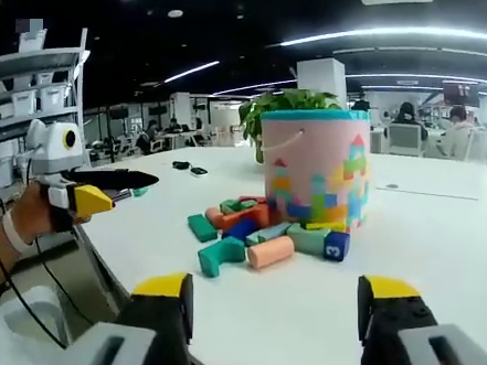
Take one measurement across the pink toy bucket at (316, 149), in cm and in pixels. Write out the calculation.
Real span ~ 17.5 cm
Edge pixels: (265, 170), (369, 170)
Span in the image = 369 - 265 = 104 px
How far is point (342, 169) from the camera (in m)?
0.333
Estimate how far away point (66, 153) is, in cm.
22.3
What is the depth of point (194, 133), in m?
5.533
